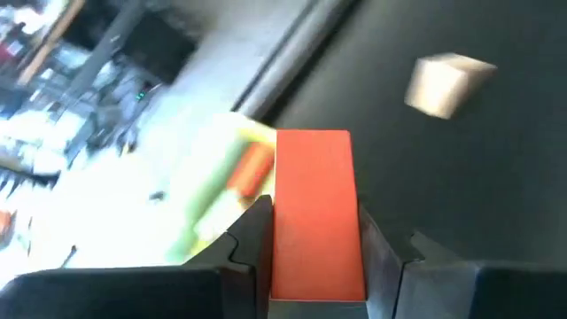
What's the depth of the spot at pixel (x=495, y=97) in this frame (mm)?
Looks like 219 millimeters.
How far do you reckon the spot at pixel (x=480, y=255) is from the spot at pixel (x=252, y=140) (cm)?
Somewhere around 23.0 centimeters.
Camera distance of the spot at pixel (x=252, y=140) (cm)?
Its depth is about 32.1 centimeters.
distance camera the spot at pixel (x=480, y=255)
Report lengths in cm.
The spot at pixel (x=480, y=255) sits about 18.9 centimeters away.
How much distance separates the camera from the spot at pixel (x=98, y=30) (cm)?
255.9 centimeters, roughly.
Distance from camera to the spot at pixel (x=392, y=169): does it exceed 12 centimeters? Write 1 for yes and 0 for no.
1
